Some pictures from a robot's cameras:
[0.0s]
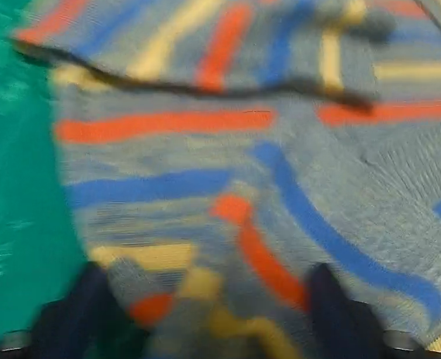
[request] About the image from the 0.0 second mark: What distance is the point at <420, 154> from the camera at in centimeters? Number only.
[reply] 15.1
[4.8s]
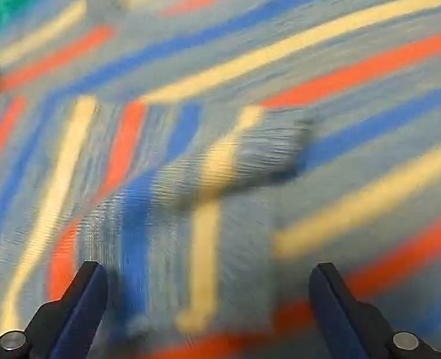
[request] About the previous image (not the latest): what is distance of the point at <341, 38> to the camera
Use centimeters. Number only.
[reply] 16.7
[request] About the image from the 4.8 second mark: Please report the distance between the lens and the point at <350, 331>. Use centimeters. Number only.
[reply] 7.8
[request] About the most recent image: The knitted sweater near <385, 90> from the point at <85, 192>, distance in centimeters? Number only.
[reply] 12.7
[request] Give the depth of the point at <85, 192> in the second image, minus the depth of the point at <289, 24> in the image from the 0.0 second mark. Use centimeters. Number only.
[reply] -2.2
